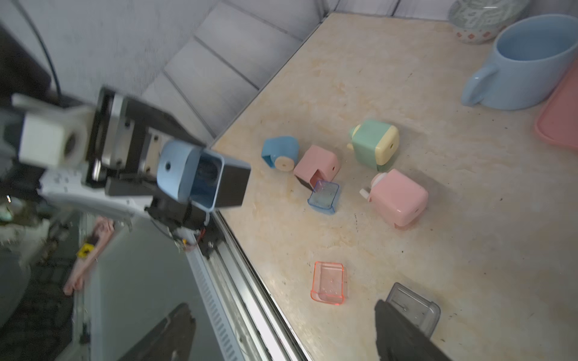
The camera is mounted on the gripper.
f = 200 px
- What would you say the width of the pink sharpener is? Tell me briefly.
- 7.8 cm, roughly.
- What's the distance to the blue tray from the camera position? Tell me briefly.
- Depth: 43.8 cm.
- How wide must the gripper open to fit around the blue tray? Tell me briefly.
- Looks like 5.8 cm.
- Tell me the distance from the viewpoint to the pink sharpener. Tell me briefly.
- About 41.3 cm.
